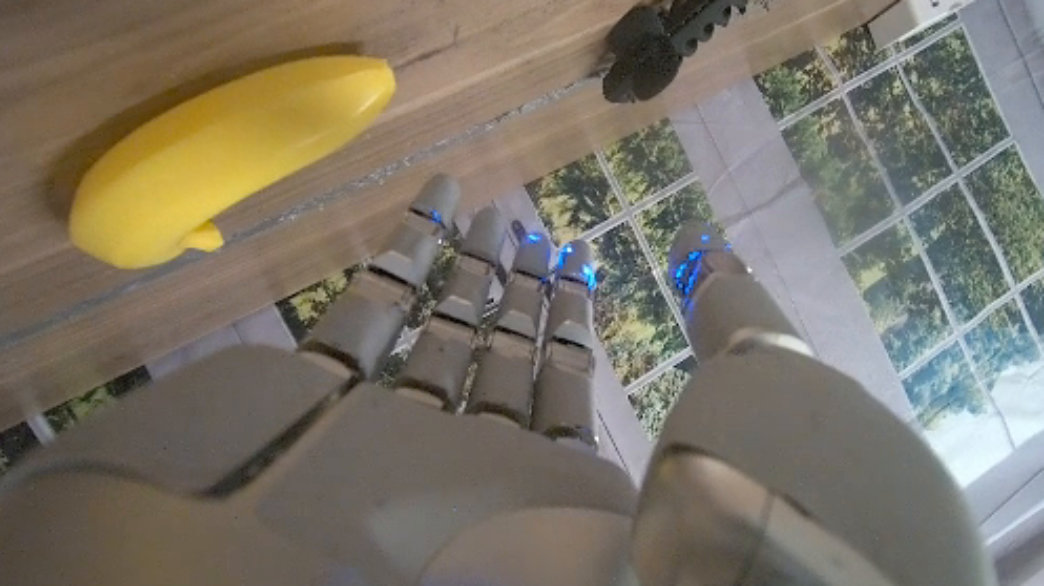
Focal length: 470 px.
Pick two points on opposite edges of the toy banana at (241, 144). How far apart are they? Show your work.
True span ≈ 13.7 cm
Edges: (82, 251), (372, 57)
Apparent span = √((372 - 82)² + (251 - 57)²) = 349 px
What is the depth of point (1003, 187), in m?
0.752
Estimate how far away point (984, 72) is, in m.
0.756
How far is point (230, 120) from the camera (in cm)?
16.5
